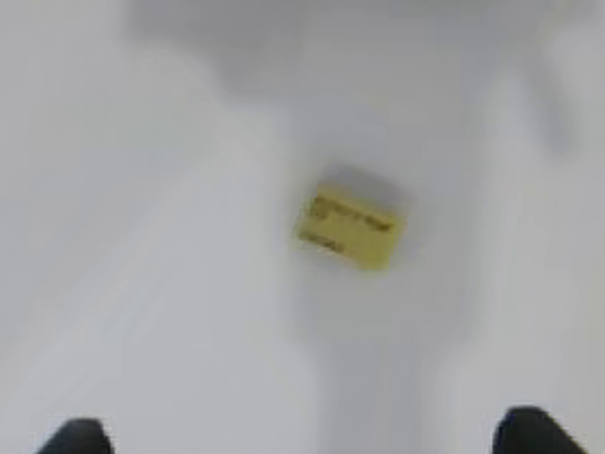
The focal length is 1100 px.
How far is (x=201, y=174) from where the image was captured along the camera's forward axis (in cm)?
36.3

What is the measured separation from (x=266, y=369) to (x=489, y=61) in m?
0.128

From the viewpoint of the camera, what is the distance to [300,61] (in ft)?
1.204

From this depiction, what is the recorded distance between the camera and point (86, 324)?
0.360 metres

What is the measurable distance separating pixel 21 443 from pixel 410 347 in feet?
0.431

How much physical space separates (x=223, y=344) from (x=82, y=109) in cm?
9.0

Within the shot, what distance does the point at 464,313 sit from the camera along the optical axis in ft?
1.216

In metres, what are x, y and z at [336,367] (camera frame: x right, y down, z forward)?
(0.011, 0.047, 0.367)

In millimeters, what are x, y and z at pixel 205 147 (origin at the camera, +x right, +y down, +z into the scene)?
(-32, -26, 364)

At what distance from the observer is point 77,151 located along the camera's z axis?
0.361 meters

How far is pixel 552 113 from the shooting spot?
374mm

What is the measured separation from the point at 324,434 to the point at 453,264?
7.2cm

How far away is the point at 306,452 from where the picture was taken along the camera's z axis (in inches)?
14.40

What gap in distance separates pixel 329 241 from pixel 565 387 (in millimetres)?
97

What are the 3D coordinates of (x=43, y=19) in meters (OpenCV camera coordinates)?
(-0.083, -0.067, 0.360)

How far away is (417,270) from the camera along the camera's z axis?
1.212 ft

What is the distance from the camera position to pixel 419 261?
14.55 inches

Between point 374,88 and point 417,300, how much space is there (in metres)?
0.072
